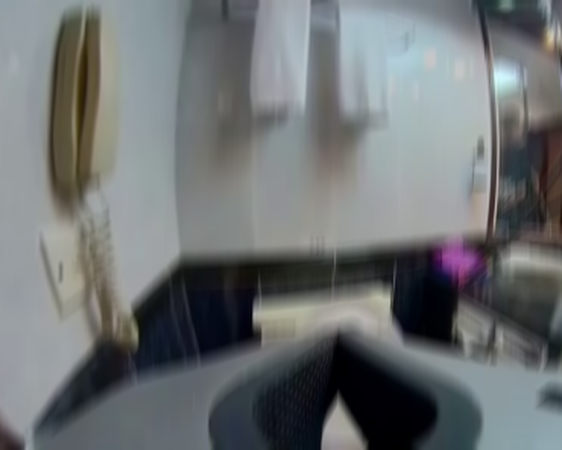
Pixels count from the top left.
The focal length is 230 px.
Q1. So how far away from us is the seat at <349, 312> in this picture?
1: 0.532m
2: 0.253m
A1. 1

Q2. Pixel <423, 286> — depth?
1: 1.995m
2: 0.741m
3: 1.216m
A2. 2

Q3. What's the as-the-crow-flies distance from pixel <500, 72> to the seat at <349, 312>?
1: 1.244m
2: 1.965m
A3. 1

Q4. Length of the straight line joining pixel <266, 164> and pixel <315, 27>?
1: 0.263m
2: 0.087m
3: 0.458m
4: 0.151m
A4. 3

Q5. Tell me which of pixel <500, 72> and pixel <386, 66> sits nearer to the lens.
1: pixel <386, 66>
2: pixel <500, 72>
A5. 1

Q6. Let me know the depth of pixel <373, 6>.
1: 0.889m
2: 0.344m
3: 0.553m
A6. 3

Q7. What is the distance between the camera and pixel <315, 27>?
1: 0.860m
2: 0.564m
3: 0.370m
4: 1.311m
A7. 2

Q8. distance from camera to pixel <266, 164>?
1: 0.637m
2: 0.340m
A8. 1

